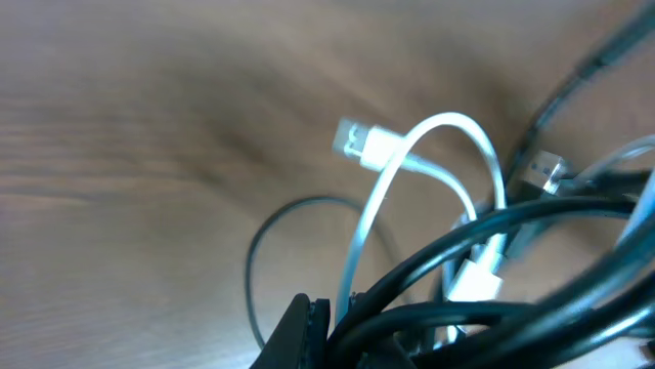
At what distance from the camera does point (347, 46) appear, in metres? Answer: around 0.377m
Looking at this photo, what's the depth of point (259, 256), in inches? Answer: around 11.5in
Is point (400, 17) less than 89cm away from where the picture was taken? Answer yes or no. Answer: yes
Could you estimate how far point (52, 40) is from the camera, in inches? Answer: around 11.1in
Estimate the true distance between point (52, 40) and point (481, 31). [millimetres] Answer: around 488mm
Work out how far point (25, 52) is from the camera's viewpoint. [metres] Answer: around 0.273m
